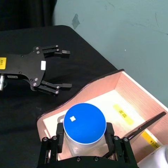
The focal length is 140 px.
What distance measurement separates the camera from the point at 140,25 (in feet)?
1.317

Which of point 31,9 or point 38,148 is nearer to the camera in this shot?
point 38,148

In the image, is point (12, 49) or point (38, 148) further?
point (12, 49)

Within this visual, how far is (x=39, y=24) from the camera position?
0.844m

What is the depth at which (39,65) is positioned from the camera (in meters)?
0.261

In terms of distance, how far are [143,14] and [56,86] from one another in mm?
319

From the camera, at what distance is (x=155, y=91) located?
1.384 feet

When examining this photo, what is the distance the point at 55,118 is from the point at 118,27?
0.382 m

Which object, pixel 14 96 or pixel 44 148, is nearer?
pixel 44 148

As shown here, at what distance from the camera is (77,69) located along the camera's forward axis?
49.4cm

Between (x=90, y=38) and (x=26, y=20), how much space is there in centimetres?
48.0

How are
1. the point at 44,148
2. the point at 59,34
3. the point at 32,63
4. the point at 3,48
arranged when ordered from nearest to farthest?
the point at 44,148 < the point at 32,63 < the point at 3,48 < the point at 59,34

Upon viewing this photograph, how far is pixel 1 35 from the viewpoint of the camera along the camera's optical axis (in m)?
0.596

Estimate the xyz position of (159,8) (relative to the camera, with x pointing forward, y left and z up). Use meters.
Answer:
(0.347, -0.186, 0.187)

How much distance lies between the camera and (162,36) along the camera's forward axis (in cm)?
36.0

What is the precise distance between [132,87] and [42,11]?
771mm

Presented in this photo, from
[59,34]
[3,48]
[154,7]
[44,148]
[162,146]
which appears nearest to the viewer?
[44,148]

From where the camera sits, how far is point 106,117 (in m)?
0.264

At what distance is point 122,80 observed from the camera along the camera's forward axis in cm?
29.0

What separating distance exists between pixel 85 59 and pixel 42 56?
11.56 inches

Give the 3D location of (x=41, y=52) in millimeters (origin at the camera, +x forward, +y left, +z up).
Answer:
(273, 85, 62)

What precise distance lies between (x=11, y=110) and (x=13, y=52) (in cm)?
27.2

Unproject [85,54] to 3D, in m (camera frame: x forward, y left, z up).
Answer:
(0.573, -0.006, 0.124)
